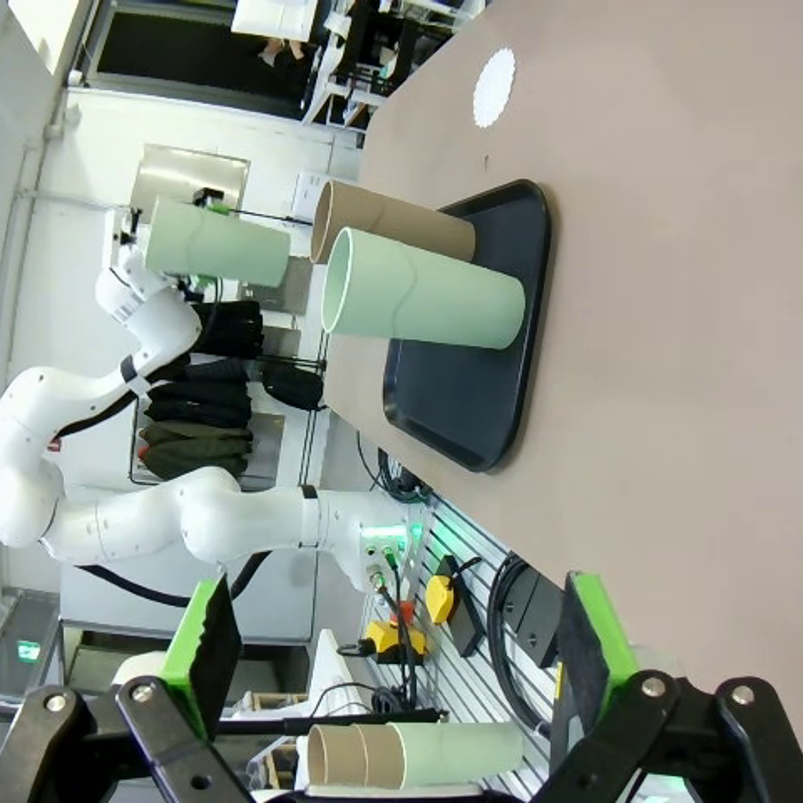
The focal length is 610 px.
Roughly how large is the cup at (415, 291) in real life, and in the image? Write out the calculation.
Real span ≈ 17.1 cm
Opposite edges: (327, 278), (524, 307)
Span in the image = √((524 - 327)² + (307 - 278)²) = 199 px
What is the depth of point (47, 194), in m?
3.798
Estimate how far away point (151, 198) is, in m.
4.067
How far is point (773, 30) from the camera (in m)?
0.245
